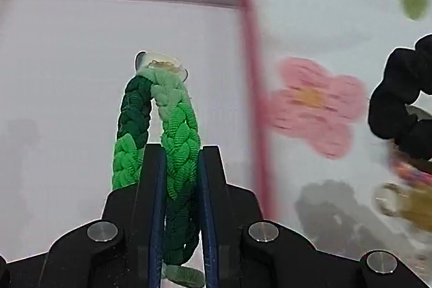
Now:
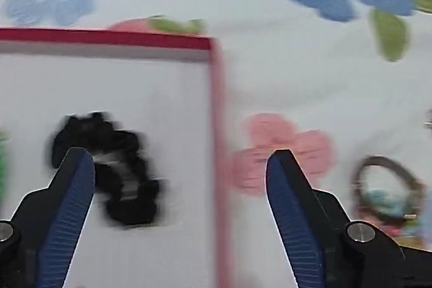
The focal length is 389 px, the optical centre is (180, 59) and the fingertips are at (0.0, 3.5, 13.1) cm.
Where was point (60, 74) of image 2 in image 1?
[84, 13]
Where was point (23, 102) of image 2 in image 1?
[44, 39]
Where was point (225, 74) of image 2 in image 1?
[258, 16]
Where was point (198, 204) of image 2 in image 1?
[236, 141]
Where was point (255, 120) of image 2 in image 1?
[287, 63]
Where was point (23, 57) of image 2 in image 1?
out of view
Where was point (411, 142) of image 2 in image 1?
out of view
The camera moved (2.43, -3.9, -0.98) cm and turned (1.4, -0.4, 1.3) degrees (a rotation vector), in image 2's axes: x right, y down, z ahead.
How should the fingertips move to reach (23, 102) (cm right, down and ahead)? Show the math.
Match in image 1: (44, 39)
Lens distortion: too large to triangulate
Depth ≈ 28.4 cm
Right of the camera ≈ -12.2 cm
Down from the camera ≈ 3.3 cm
From the fingertips = (right, down, depth) − fingertips = (-12.2, 3.3, 28.4) − (0.0, 3.5, 13.1) = (-12.2, -0.2, 15.3) cm
If I closed now, would that point be between the fingertips? no
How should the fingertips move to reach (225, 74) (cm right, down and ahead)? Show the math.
Match in image 1: (258, 16)
Lens distortion: small
Without the rotation = (258, 16) rotated by (-1.4, 0.4, -1.3) degrees = (260, 24)
Parallax in y = 24 − 74 = -50 px
Pixels from centre = 24 − 59 = -35 px
Depth = (focal length × move down − pixels from centre × move ahead) / parallax = (389 × (-3.9) − (-35) × (-0.98)) / (-50) = (-1517.1 − 34.3) / (-50) = -1551.4 / (-50) = 31.0 cm
Right of the camera = (x − centre x) × depth / focal length = (225 − 180) × 31.0 / 389 = 3.6 cm
Down from the camera = (y − centre y) × depth / focal length = (74 − 59) × 31.0 / 389 = 1.2 cm
From the fingertips = (right, down, depth) − fingertips = (3.6, 1.2, 31.0) − (0.0, 3.5, 13.1) = (3.6, -2.3, 17.9) cm
If I closed now, would that point be between the fingertips? no
